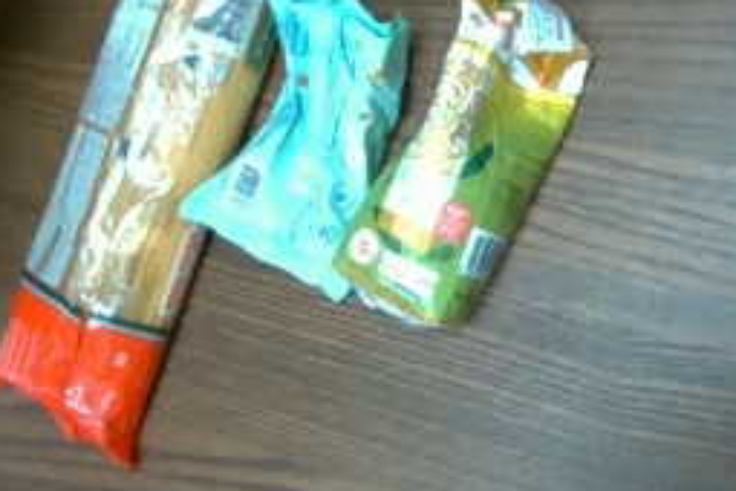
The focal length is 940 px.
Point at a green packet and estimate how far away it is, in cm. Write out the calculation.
Position in the image: (437, 223)
Opposite edges: (391, 311), (545, 1)
Apparent size = sqrt((545 - 391)^2 + (311 - 1)^2) = 346 px
Actual size ≈ 13.9 cm
Depth = focal length * actual size / apparent size = 940 * 13.9 / 346 = 37.8 cm
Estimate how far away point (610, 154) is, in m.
0.394
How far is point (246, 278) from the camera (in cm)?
44.4
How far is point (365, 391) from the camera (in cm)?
41.8
